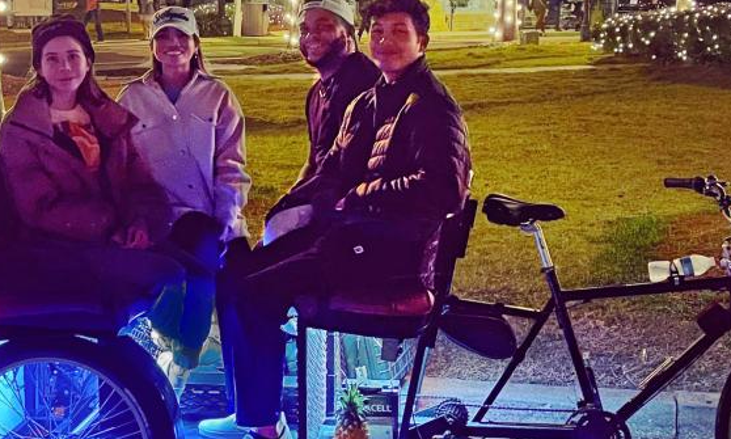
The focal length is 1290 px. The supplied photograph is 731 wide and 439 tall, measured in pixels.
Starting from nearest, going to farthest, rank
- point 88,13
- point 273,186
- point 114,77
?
point 273,186, point 114,77, point 88,13

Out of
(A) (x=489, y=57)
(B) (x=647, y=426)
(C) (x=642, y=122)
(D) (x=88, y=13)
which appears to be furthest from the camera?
(D) (x=88, y=13)

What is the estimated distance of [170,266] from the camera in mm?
4533

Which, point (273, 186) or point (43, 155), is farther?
point (273, 186)

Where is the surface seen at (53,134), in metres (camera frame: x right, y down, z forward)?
(-1.16, -0.32, 4.81)

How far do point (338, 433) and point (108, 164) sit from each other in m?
1.39

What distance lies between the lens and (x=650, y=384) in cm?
459

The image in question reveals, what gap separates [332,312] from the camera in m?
4.39

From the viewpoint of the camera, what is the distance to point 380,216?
440 centimetres

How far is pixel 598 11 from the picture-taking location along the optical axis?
34.4 metres

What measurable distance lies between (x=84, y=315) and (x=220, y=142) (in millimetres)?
1376

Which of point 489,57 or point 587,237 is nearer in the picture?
point 587,237

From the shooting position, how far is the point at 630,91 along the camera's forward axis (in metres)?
18.3

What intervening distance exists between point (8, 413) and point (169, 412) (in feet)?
2.14

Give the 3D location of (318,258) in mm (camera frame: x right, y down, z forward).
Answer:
(-158, 134, 4396)

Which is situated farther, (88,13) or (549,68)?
(88,13)

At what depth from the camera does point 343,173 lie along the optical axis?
503 centimetres

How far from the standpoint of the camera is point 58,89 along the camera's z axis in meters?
4.89

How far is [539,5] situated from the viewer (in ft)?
119

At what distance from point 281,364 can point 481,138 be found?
9.89 meters

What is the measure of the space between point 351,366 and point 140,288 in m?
1.07

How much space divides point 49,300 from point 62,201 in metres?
0.54

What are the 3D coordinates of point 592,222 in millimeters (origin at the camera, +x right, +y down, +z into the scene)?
(1710, 20, 9666)
